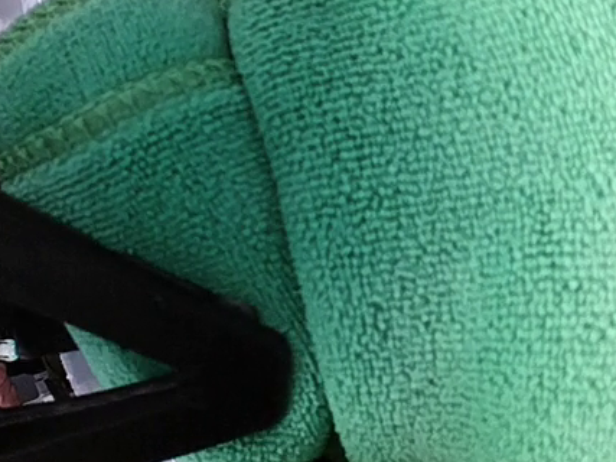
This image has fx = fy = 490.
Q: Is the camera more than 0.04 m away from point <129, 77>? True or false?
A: True
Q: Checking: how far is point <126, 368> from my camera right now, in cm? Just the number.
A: 7.1
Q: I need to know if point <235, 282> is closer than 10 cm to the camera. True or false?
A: True
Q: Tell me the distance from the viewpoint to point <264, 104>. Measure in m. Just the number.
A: 0.067
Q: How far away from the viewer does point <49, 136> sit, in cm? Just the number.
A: 6.3
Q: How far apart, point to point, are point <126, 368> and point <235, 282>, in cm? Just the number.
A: 2.3
